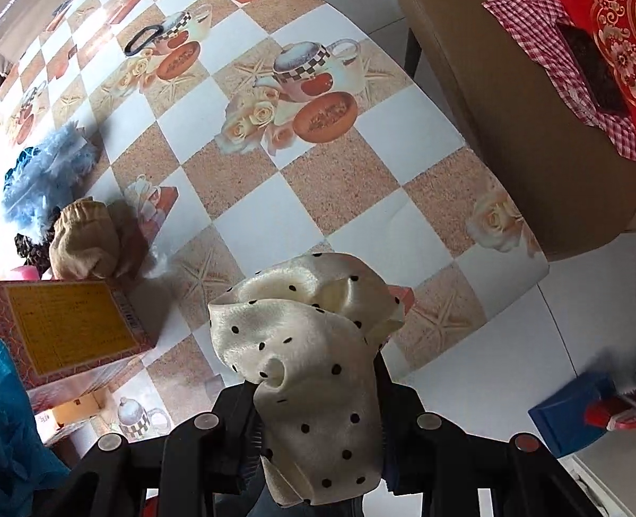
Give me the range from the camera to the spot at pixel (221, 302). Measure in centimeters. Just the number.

10.1

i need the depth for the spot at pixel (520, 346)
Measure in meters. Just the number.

0.696

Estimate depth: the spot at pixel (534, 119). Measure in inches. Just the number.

12.1

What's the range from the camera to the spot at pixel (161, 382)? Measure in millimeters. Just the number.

247

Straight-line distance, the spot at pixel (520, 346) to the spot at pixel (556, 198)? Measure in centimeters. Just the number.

54.1

